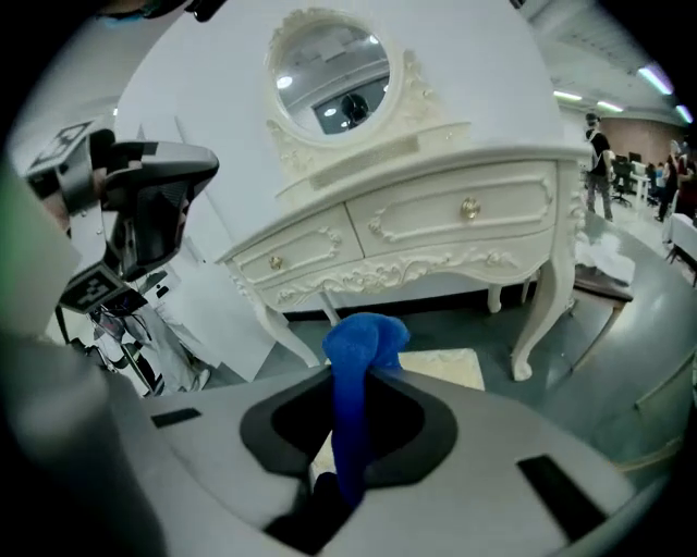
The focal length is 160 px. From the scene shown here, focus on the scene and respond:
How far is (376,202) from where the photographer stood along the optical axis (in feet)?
0.871

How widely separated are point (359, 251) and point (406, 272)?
0.345 ft

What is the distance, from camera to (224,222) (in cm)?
88.3

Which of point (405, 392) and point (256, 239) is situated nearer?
point (405, 392)

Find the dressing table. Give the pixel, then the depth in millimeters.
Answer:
[436,219], 248 millimeters

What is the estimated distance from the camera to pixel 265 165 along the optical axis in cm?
62.3

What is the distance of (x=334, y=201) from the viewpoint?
274 mm

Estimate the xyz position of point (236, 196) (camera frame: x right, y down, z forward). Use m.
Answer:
(-0.647, -0.489, 0.752)

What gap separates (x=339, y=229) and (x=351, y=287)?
0.141 meters

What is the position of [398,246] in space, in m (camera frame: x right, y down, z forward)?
(0.088, -0.070, 0.304)

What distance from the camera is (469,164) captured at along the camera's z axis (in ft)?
0.576

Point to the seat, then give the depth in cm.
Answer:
(447, 369), 26.0 cm

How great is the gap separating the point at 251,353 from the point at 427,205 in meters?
1.276

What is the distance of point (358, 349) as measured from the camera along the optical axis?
9.4 centimetres

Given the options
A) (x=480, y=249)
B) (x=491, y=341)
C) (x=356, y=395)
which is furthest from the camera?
(x=491, y=341)

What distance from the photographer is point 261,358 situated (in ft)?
3.482

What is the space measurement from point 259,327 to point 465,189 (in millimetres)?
1316

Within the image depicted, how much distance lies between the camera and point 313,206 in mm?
281

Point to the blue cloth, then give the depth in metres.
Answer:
[362,341], 0.096 metres

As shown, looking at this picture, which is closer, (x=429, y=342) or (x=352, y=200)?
(x=352, y=200)
